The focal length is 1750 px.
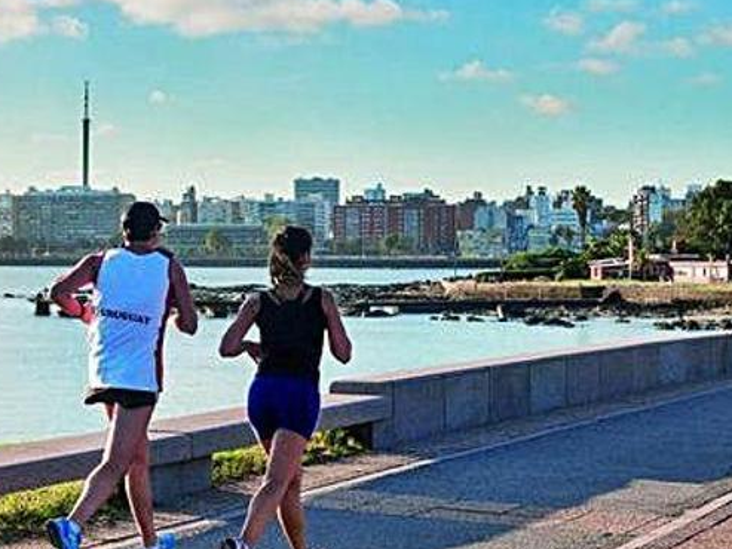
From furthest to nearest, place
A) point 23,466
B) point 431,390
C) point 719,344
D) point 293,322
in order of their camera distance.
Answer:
1. point 719,344
2. point 431,390
3. point 23,466
4. point 293,322

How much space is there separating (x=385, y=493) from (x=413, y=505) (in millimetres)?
513

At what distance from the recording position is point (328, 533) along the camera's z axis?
9752 mm

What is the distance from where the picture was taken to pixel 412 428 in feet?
46.6

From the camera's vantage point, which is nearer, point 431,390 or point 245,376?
point 431,390

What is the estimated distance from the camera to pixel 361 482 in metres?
11.8

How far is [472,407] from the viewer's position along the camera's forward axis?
50.9ft

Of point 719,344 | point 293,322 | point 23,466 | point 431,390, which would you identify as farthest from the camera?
point 719,344

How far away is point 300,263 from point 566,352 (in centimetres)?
1061

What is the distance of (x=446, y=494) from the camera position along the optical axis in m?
11.4

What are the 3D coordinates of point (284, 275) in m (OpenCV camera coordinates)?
(-0.37, 0.00, 7.85)

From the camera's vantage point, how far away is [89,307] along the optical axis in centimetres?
802

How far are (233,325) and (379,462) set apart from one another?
5135mm

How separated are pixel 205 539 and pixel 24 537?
981mm

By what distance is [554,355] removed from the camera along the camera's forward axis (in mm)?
17536

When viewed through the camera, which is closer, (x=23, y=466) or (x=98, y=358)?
(x=98, y=358)

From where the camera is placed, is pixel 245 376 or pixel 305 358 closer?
pixel 305 358

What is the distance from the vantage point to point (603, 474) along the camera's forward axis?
502 inches

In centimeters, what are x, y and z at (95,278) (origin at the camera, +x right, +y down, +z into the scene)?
(-124, 2, 801)

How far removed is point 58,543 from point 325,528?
8.06ft

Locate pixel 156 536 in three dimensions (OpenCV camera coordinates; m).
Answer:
(-1.03, 1.29, 8.56)

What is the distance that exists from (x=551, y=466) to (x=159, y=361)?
18.5 feet

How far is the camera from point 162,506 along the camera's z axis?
10.5 m
